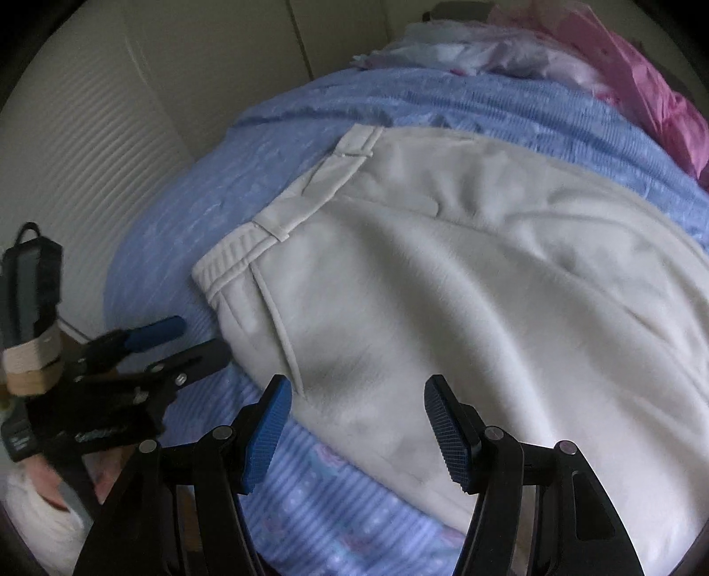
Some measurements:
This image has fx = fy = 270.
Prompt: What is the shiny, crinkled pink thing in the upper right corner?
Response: a plastic bag

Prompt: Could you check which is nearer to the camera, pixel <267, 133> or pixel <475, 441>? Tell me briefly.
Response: Should be pixel <475, 441>.

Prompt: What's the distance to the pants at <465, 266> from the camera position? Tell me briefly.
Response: About 183 millimetres.

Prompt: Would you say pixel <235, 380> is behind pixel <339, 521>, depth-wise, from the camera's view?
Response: yes

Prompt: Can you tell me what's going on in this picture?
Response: A pair of off-white pants lies on a bed with a blue striped cover, with black and blue gripper fingers in front of it and another gripper held by a hand at the left.

